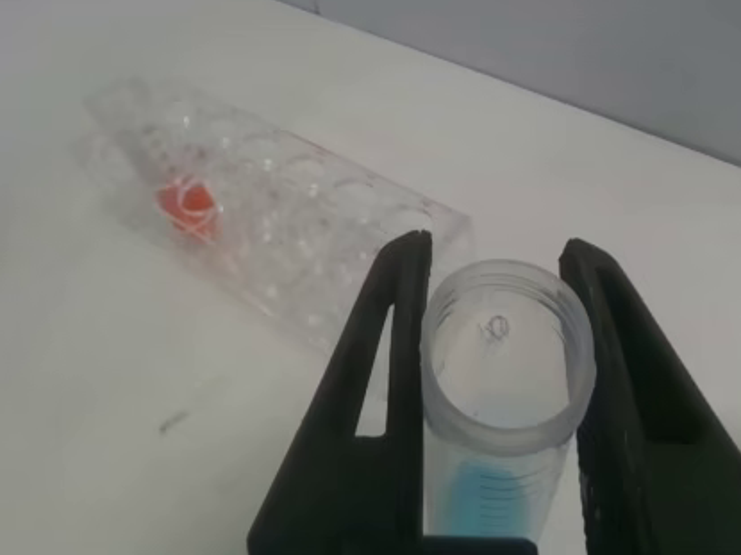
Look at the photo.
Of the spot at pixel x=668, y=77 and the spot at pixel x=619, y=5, the spot at pixel x=668, y=77 is lower.
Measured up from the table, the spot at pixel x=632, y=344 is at 0.203 m.
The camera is 0.289 m above the table.
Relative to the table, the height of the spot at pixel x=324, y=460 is 0.216 m.
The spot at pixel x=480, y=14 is 0.053 m above the table.
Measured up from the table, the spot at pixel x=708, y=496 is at 0.213 m.
